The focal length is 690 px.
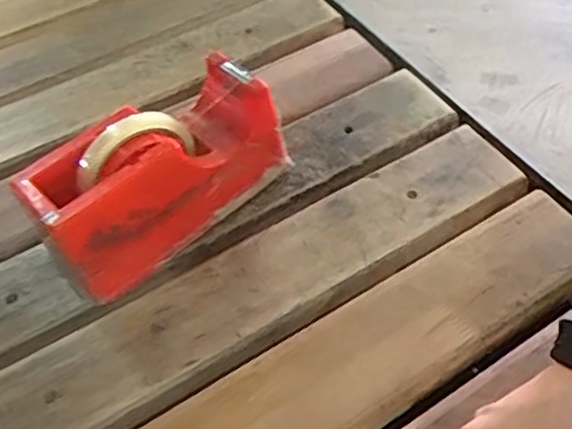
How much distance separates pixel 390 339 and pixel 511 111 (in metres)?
1.35

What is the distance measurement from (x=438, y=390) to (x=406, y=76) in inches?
13.23

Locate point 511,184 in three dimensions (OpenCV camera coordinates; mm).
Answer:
(202, -28, 594)

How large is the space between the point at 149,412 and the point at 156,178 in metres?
0.17

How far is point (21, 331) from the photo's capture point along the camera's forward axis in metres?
0.56

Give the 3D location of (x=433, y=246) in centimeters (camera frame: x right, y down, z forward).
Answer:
(12.5, 2.6, 56.8)

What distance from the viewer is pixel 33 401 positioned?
20.52 inches

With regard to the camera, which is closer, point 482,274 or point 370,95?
point 482,274

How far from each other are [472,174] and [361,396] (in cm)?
23.4

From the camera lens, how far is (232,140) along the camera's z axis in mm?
569

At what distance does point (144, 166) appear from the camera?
0.51 metres

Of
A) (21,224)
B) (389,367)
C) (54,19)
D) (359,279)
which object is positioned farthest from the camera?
(54,19)

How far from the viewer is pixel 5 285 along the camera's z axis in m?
0.58

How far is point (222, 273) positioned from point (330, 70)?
0.878ft

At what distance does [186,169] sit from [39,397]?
195 mm

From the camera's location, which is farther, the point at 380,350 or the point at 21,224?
the point at 21,224

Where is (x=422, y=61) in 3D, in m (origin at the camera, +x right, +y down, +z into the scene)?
(0.381, -0.425, 1.843)

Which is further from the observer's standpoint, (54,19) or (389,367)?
(54,19)

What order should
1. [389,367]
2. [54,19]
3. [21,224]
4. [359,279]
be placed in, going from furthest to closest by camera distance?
[54,19], [21,224], [359,279], [389,367]

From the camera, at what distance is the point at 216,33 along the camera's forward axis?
2.533ft

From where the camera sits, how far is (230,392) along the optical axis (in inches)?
19.65

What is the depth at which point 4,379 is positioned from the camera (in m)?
0.53

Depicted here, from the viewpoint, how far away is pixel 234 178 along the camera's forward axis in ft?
1.91
